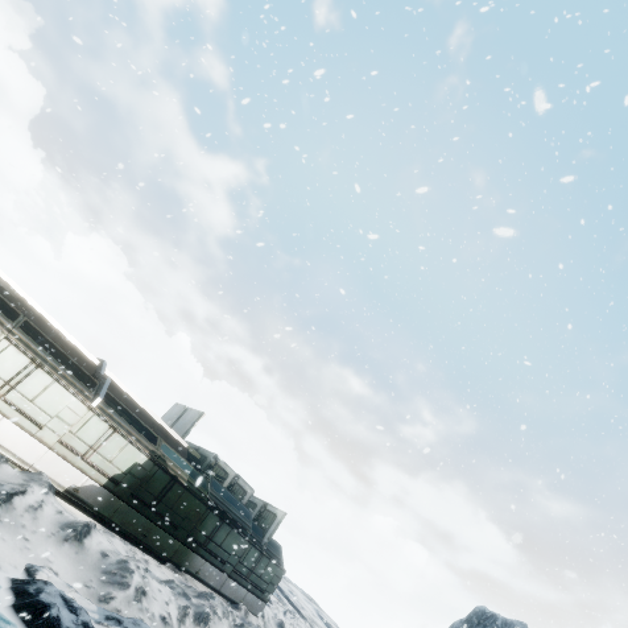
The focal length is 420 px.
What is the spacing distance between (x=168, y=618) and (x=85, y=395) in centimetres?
829

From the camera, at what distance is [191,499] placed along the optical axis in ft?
60.7

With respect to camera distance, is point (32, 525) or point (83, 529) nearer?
point (32, 525)

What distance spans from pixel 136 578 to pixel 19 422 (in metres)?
6.55

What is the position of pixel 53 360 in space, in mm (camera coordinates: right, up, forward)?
(-9204, -1783, 15434)

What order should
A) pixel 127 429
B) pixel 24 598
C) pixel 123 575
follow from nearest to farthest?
1. pixel 24 598
2. pixel 123 575
3. pixel 127 429

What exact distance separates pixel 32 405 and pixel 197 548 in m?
9.59

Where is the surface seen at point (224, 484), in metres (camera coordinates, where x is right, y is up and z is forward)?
(-4.66, -9.17, 21.97)

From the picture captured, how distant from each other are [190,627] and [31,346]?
10.7 m

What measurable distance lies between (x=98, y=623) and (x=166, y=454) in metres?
10.4

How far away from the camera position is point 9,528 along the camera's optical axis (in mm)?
9891

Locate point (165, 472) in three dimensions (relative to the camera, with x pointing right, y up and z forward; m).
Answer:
(-6.20, -6.80, 17.64)

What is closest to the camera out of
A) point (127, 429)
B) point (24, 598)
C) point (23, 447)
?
point (24, 598)

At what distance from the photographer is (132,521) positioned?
16.7m

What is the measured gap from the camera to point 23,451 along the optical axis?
46.7ft

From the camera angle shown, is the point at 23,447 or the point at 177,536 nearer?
the point at 23,447

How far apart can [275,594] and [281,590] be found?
19.7 ft

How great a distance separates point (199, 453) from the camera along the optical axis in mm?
22484

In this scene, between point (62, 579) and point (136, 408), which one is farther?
point (136, 408)

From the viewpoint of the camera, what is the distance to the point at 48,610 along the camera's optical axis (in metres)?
6.99

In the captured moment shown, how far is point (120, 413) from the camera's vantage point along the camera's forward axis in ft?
71.3

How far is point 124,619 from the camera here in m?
9.79

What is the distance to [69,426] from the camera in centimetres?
1518
